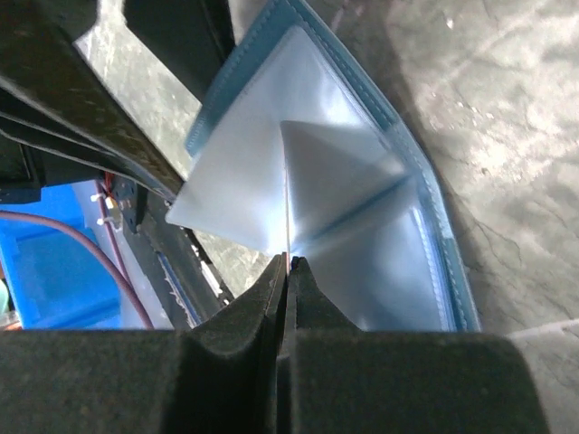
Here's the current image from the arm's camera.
At what distance from the camera does the point at (403, 36) appear?
(A) 12 centimeters
(B) 23 centimeters
(C) 7 centimeters
(D) 41 centimeters
(A)
How distant is the point at (124, 154) from the point at (338, 93)?
(A) 4 centimeters
(B) 8 centimeters
(B)
the depth at the point at (338, 93)?
(A) 41 centimeters
(B) 24 centimeters
(C) 14 centimeters
(C)
I'd like the distance from the camera to the point at (124, 154).
(A) 14 centimeters
(B) 7 centimeters
(C) 25 centimeters
(A)
Camera distance of the point at (526, 345)?
(A) 28 centimeters
(B) 43 centimeters
(C) 11 centimeters
(D) 18 centimeters
(C)
